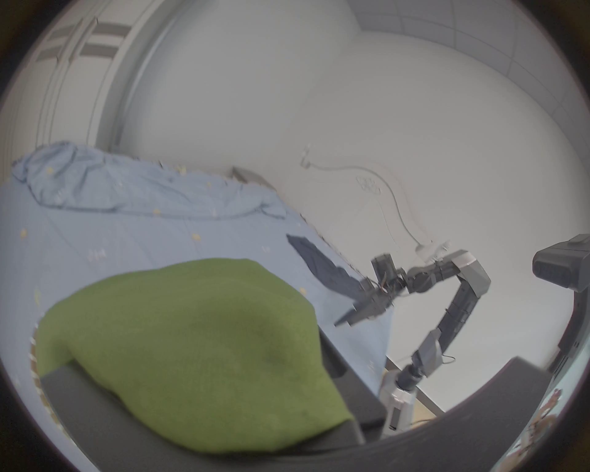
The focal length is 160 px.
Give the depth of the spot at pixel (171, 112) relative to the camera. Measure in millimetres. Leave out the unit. 879
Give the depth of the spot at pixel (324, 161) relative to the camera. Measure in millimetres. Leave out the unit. 1335
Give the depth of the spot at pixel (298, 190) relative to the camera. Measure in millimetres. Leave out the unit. 1490
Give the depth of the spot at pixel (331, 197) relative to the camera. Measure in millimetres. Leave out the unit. 1294
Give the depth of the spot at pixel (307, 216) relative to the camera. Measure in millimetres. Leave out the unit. 1434
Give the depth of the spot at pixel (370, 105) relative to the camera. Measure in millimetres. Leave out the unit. 1070
